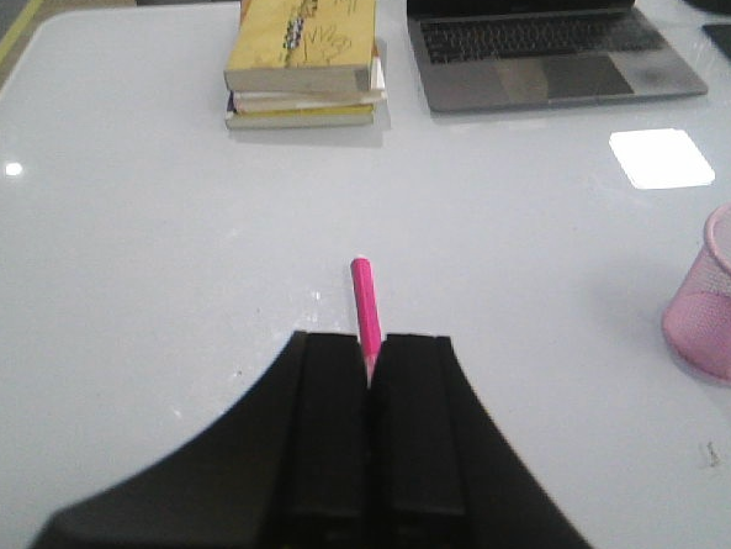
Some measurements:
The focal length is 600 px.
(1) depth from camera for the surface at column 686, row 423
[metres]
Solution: The surface at column 686, row 423 sits about 0.40 metres away.
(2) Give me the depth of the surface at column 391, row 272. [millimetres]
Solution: I'd say 491 millimetres.
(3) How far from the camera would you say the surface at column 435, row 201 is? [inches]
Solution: Looks like 21 inches.
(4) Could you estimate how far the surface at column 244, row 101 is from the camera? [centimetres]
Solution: Close to 60 centimetres.
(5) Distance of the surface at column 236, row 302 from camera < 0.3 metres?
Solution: no
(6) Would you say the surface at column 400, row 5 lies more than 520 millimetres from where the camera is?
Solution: yes
